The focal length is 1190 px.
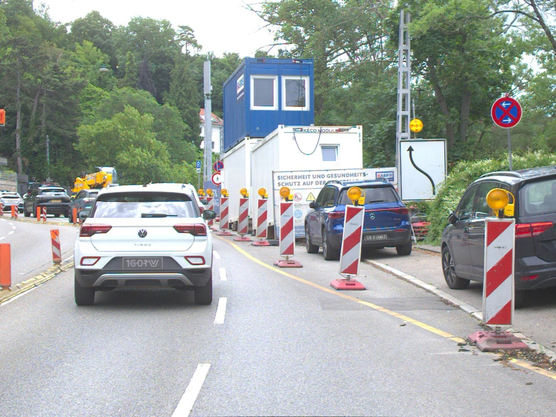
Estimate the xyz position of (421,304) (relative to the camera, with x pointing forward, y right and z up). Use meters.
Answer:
(15.65, 1.89, -1.25)

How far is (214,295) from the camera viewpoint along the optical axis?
14.8m

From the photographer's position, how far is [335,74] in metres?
44.2

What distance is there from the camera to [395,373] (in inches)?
391

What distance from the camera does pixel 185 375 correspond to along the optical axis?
9.87 m

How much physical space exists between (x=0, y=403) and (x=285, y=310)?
648 cm

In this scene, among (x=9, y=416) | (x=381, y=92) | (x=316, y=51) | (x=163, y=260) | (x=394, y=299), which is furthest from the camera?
(x=316, y=51)

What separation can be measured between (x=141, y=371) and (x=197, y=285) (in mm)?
4485

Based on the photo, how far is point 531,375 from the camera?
9894 millimetres

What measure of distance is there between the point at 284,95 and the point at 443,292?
25.2 meters

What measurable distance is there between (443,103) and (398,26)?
4.84m

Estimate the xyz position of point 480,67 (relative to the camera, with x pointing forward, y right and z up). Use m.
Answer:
(37.03, 6.31, 4.36)

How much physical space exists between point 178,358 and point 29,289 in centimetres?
706

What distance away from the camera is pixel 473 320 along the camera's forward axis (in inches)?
548

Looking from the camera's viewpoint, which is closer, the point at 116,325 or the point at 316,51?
the point at 116,325

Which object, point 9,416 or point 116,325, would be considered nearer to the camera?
point 9,416

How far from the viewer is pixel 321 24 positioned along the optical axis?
43.7m

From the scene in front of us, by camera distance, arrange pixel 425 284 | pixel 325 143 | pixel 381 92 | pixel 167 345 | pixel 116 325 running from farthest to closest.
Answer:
pixel 381 92 → pixel 325 143 → pixel 425 284 → pixel 116 325 → pixel 167 345

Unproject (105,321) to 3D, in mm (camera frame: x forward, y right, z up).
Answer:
(13771, -1994, -1294)

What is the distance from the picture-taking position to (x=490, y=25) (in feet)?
120

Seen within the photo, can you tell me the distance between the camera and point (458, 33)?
36881 millimetres

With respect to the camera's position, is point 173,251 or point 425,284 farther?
point 425,284

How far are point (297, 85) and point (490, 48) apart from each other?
25.5 feet
